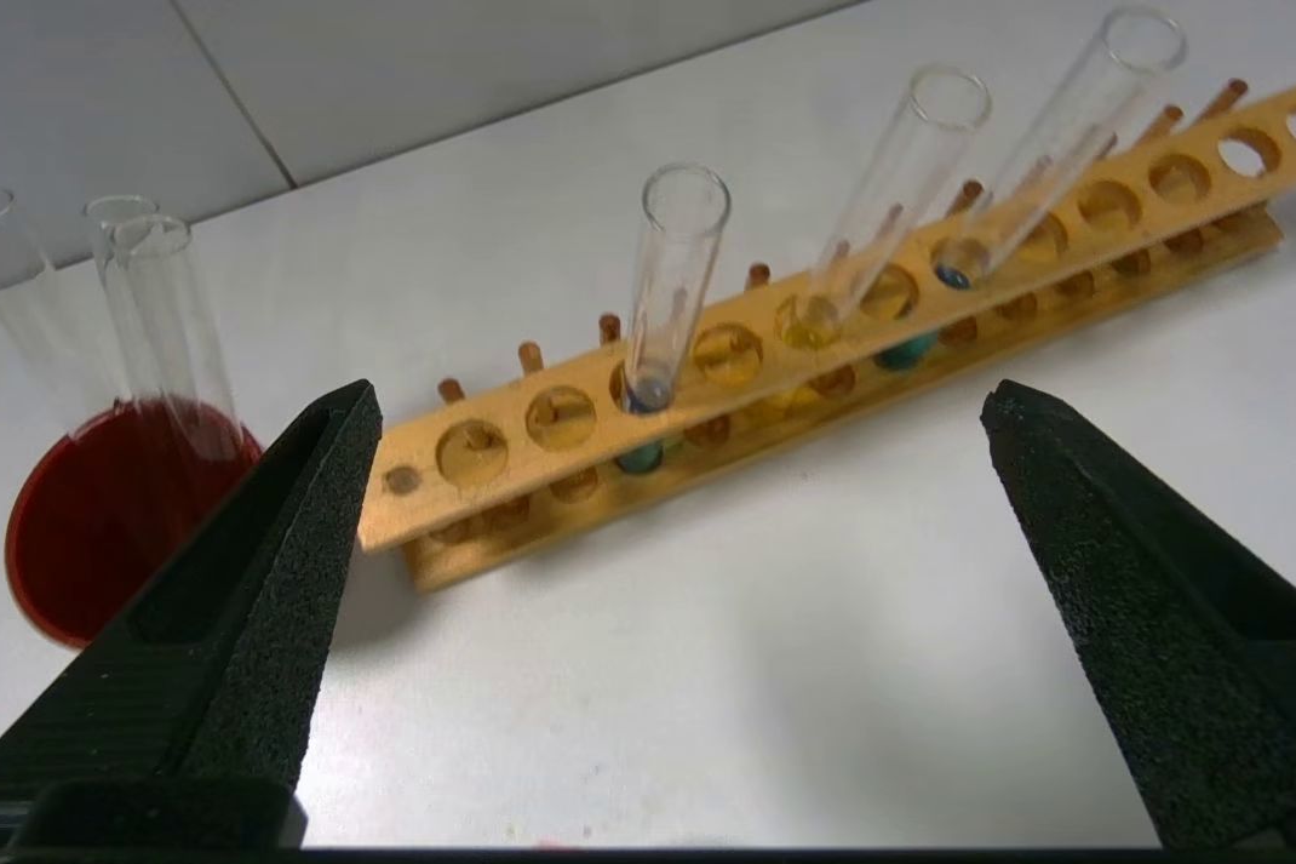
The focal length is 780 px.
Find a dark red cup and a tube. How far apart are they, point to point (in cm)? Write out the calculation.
Dark red cup: at (135, 476), depth ≈ 27.0 cm
Tube: at (1136, 50), depth ≈ 18.3 cm
Difference in the image plane ≈ 31.0 cm
Depth difference = 27.0 - 18.3 = 8.7 cm
Total distance = √(difference in the image plane² + depth difference²) = √(31.0² + 8.7²) = 32.2 cm
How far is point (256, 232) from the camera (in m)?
0.386
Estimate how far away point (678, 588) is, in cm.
31.8
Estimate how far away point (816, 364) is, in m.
0.260
